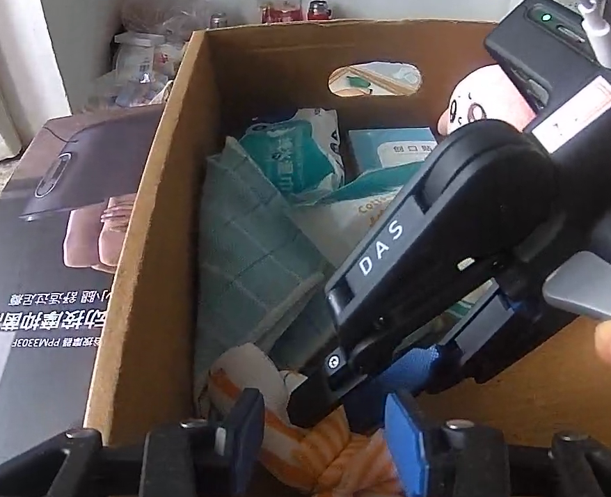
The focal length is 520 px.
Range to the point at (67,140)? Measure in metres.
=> 0.581
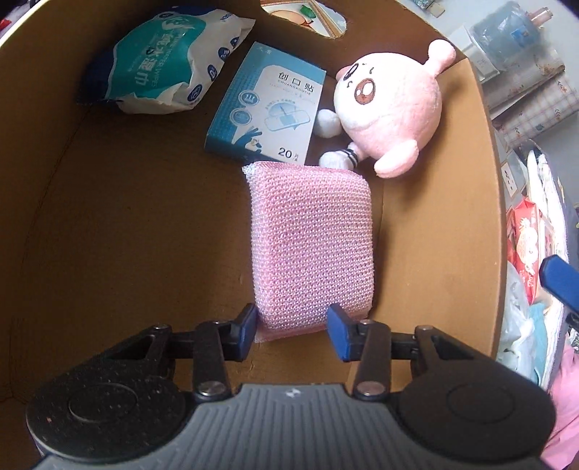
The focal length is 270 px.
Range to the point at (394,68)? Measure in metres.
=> 0.157
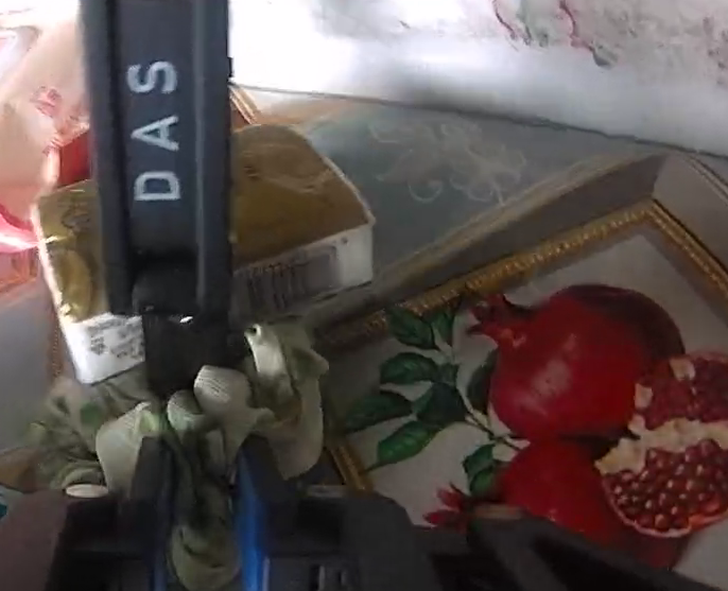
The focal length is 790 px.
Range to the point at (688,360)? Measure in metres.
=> 0.165
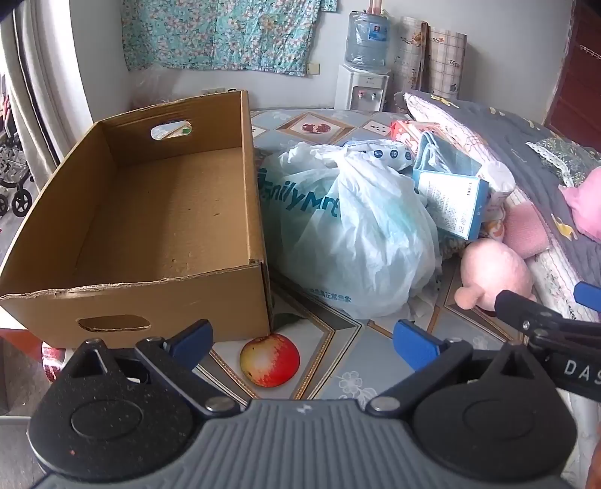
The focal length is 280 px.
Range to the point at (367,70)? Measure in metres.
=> 1.362
